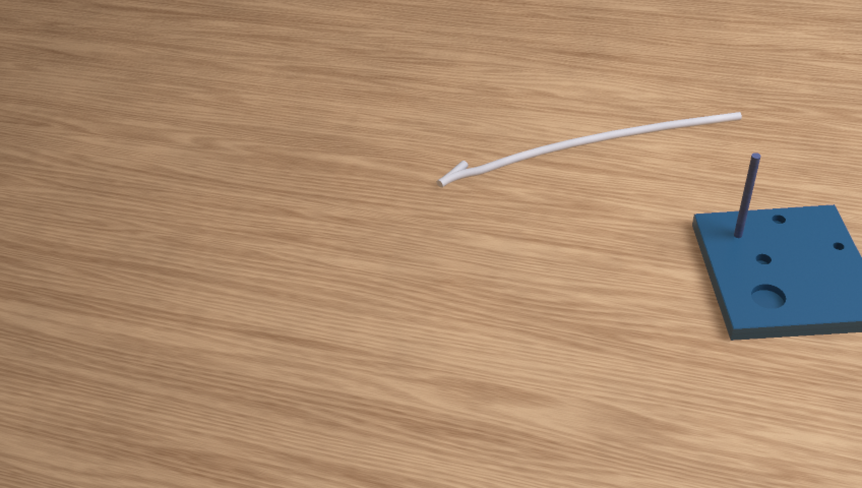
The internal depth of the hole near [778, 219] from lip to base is 0.6 cm.
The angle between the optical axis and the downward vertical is 46 degrees.
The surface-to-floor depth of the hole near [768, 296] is 0.6 cm.
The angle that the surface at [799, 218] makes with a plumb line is 90 degrees.
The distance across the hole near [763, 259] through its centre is 1.0 cm.
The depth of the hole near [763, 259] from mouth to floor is 0.7 cm.
